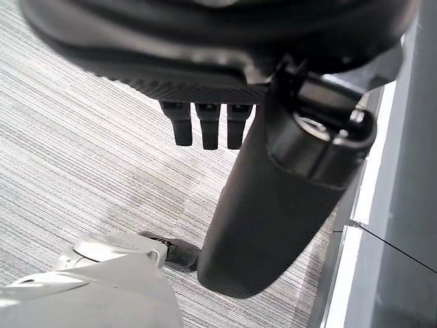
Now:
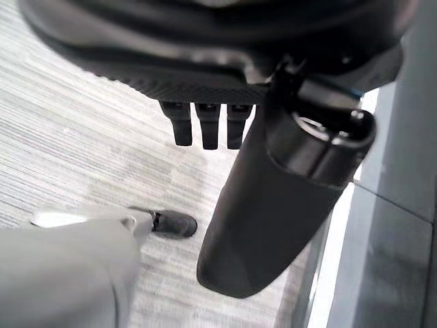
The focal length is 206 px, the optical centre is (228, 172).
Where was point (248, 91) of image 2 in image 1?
on the gripper
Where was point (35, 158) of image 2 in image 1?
[62, 179]
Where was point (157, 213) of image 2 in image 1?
[168, 242]
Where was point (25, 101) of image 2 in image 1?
[61, 127]
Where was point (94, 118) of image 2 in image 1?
[121, 147]
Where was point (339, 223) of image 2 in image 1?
[347, 268]
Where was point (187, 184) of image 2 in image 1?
[198, 214]
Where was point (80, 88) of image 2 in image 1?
[112, 120]
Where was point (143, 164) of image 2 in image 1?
[160, 192]
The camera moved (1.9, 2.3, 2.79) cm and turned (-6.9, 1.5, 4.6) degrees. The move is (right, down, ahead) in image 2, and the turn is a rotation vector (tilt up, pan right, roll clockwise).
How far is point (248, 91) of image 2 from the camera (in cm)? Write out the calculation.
Match in image 1: it moves with the camera, so can't triangulate
Depth by eye ≈ 6.3 cm
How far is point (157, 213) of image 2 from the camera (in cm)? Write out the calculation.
Match in image 1: (168, 242)
Lens distortion: small
Without the rotation = (168, 242) rotated by (6.9, -1.5, -4.6) degrees = (169, 220)
Disparity in x = 169 - 157 = 12 px
Pixels from centre = 169 - 228 = -59 px
Depth = (focal length · move right - pixels from centre · move ahead) / disparity = (206 · 1.9 - (-59) · 2.79) / 12 = (391.4 - (-164.61)) / 12 = 556.01 / 12 = 46.3 cm
